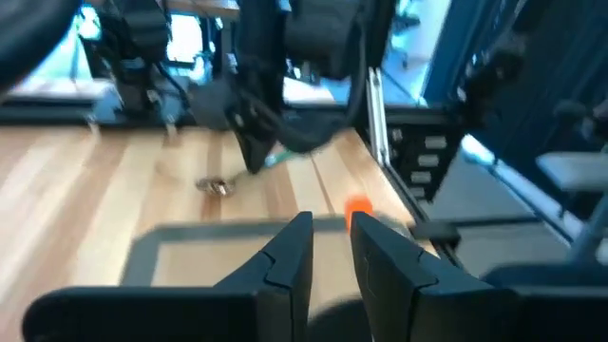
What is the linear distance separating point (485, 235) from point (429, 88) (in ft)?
5.560

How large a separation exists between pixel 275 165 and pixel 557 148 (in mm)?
2042

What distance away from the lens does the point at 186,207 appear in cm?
36.1

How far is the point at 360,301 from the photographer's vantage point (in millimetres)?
205

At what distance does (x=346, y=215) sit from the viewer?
0.370 m

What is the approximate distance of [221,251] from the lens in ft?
1.034

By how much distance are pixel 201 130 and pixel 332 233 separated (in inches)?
11.32

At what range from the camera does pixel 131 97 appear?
1.530 feet

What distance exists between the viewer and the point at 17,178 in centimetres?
36.7

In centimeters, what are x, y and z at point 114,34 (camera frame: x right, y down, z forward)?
(-25.4, -18.6, 40.4)

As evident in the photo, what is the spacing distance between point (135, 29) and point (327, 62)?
28.9 cm

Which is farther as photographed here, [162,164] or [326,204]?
[162,164]

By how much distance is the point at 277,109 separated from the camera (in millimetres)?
331

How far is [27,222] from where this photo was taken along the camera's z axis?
317mm

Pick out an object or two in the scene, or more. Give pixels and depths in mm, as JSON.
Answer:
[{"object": "spoon bowl", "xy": [214, 186], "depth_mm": 397}]

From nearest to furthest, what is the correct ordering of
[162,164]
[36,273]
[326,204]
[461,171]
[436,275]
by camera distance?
[436,275] < [36,273] < [326,204] < [162,164] < [461,171]

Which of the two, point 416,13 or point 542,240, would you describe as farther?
point 416,13

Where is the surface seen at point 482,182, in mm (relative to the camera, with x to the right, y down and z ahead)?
(1159, 54, 2016)
